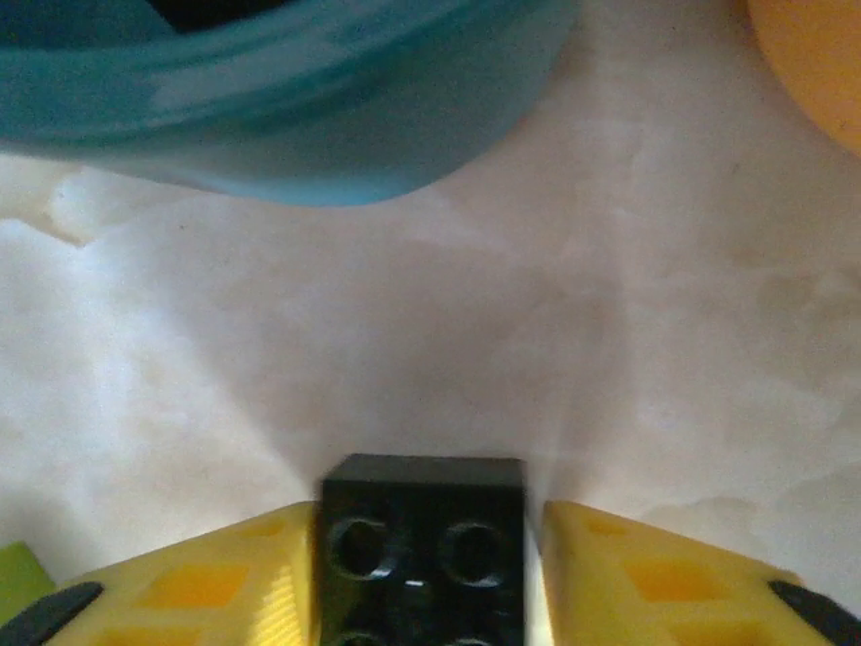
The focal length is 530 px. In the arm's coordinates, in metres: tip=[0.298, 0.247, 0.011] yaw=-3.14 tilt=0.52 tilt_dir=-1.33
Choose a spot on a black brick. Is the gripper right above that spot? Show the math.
Black brick: at (405, 486)
Spot straight below the gripper: (434, 528)
Offset right in the picture: about -0.003 m
Offset up in the picture: about 0.011 m
Picture right, in the arm's axes = (cos(yaw), sin(yaw)) = (cos(-3.14), sin(-3.14)) = (-1.000, -0.002)
Picture up, in the arm's axes = (-sin(yaw), cos(yaw)) = (0.002, -1.000)
Move = offset right * picture right + offset up * picture up = -0.003 * (-1.000, -0.002) + 0.011 * (0.002, -1.000) = (0.003, -0.011) m
Goal = tip + move = (0.298, 0.247) + (0.003, -0.011) = (0.301, 0.236) m
Distance to move = sqrt(0.003^2 + (-0.011)^2) = 0.011 m
Lined up (within 0.02 m)? 0.011 < 0.02, so yes
